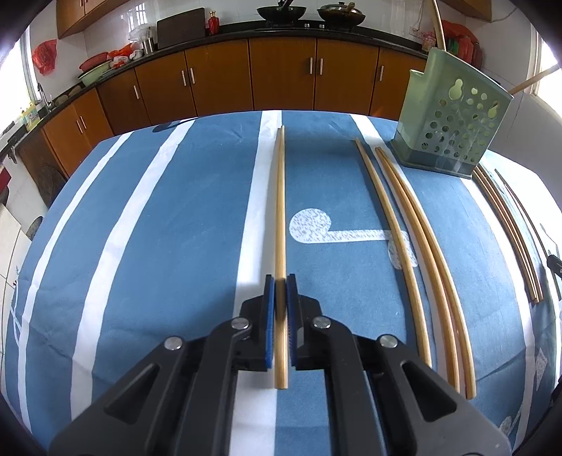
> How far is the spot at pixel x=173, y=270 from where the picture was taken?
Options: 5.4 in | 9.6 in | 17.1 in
5.4 in
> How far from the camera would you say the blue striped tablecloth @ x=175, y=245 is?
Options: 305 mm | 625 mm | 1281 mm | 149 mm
149 mm
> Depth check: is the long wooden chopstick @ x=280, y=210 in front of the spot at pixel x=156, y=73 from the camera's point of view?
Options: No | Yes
Yes
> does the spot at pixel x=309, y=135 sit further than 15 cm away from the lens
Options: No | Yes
Yes
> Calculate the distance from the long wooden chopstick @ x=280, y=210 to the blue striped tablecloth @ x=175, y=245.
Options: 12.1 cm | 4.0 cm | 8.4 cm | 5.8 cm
8.4 cm
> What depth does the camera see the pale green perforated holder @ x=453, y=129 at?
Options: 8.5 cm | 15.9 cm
15.9 cm
